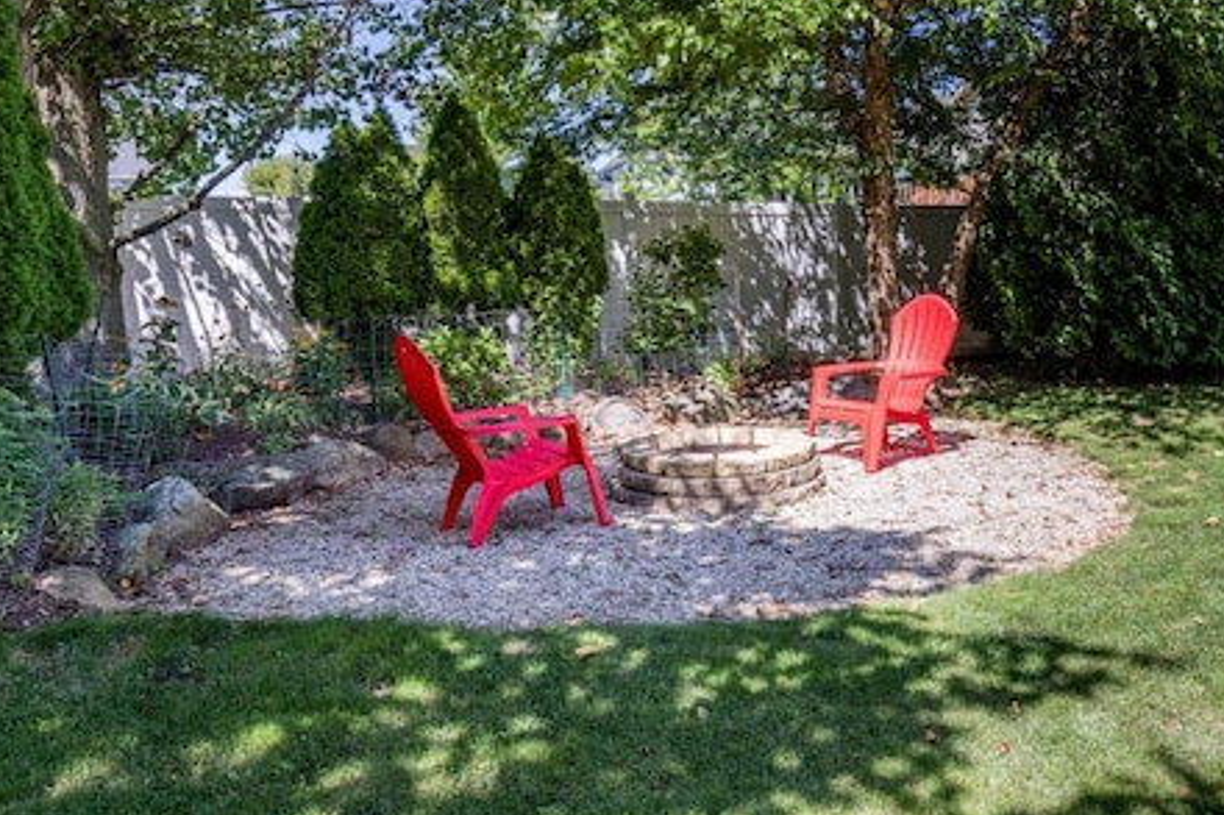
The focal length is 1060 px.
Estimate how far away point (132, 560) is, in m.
3.774
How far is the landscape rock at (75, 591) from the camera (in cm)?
337.3
